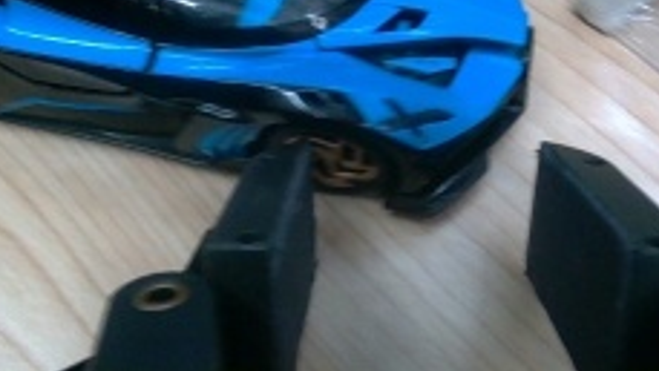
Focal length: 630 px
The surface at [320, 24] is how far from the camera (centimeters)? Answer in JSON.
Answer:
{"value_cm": 10.6}
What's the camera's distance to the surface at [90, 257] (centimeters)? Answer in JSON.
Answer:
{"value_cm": 11.2}
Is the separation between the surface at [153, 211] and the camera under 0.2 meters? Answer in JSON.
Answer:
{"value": true}
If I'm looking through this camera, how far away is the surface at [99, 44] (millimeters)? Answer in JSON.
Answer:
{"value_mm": 104}
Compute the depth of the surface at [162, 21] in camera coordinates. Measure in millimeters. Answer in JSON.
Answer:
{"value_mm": 105}
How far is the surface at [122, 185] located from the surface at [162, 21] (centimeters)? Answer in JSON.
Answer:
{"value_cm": 3.2}
